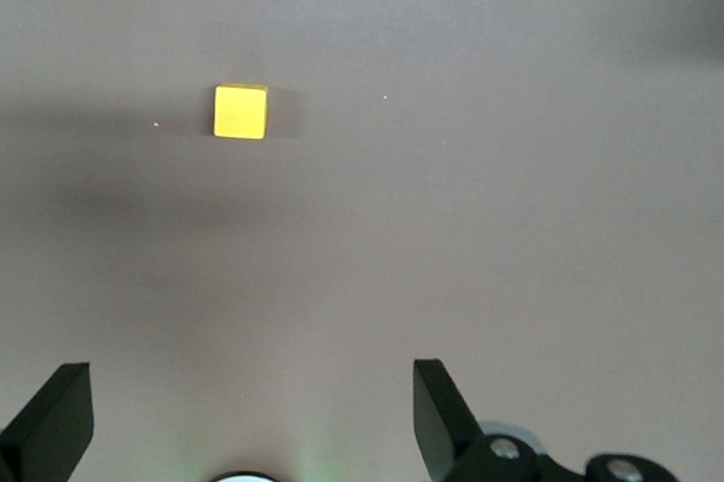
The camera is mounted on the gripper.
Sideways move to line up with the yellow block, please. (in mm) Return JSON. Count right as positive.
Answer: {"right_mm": -34}
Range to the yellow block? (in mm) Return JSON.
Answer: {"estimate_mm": 539}
